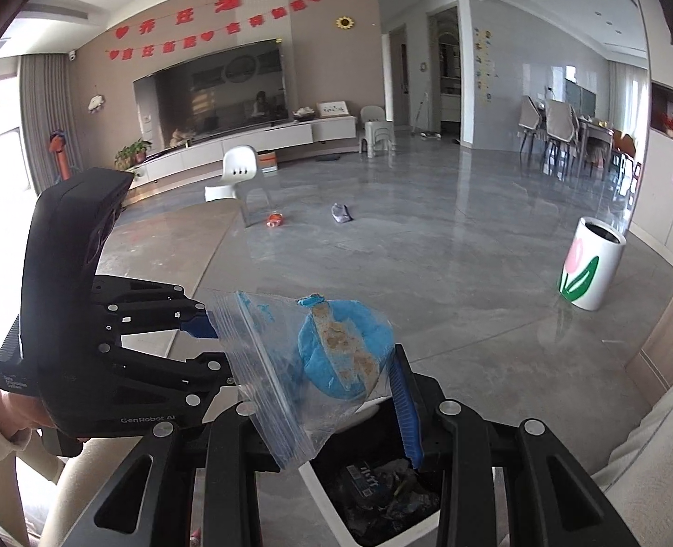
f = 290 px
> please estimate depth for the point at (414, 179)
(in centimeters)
206.5 cm
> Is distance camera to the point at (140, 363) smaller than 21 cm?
yes
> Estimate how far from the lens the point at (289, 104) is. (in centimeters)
253.1 cm
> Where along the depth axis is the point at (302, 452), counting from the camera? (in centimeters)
7.4 cm
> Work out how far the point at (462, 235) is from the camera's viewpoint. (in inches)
50.4 in
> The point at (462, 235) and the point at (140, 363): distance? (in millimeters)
1387 mm
